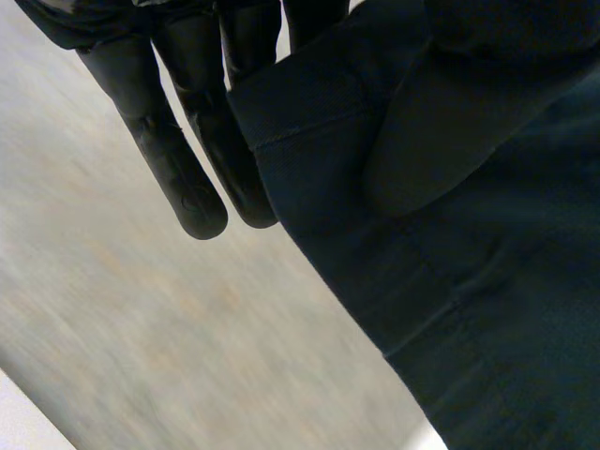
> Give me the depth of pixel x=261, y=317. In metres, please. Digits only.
0.628
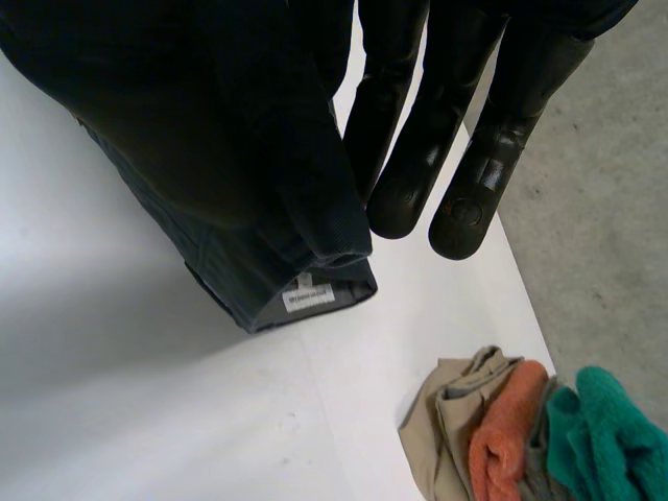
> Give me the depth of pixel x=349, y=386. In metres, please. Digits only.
0.383
